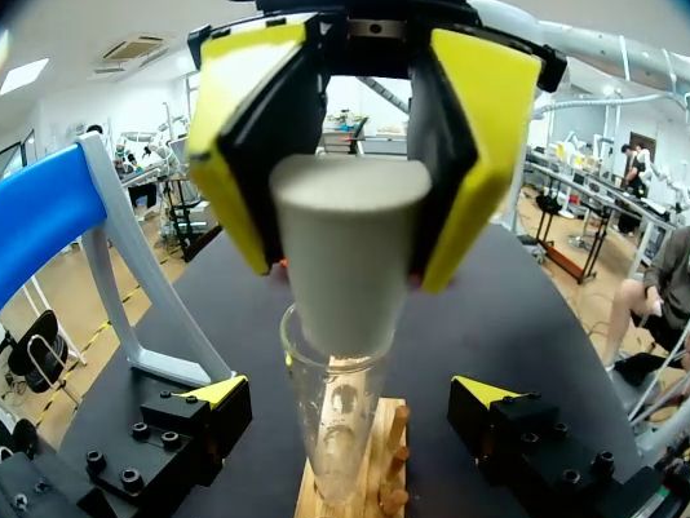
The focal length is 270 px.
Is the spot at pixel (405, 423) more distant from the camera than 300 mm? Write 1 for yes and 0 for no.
0
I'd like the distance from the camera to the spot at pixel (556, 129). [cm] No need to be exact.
383 cm
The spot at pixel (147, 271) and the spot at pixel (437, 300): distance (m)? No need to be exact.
0.35 m
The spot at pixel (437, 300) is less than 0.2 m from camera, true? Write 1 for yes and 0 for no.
0
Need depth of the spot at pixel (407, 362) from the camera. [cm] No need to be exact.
28 cm
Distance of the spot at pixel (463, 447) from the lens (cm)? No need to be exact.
19 cm
